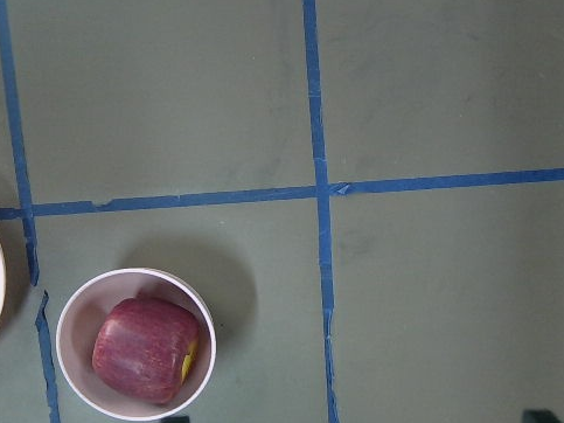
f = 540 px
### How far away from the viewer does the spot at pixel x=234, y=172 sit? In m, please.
Roughly 0.448 meters.

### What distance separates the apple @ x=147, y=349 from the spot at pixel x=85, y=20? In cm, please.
Roughly 26.0 centimeters.

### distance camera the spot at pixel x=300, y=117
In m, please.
Roughly 0.440 meters.

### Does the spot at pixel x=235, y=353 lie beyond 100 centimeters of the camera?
No.

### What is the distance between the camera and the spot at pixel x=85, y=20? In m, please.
Roughly 0.439 meters.

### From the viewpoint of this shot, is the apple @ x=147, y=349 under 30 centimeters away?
No.

